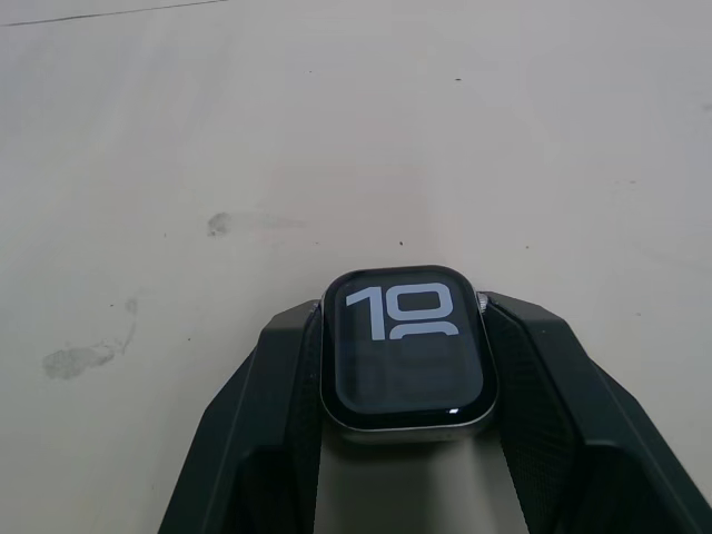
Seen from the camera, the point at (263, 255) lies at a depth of 5 inches.
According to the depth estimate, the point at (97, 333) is 5 inches from the camera.
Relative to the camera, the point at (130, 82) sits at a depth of 8 inches.
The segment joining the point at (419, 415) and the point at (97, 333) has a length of 4 inches.
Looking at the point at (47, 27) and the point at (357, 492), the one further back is the point at (47, 27).
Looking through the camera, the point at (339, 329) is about 4 inches away.
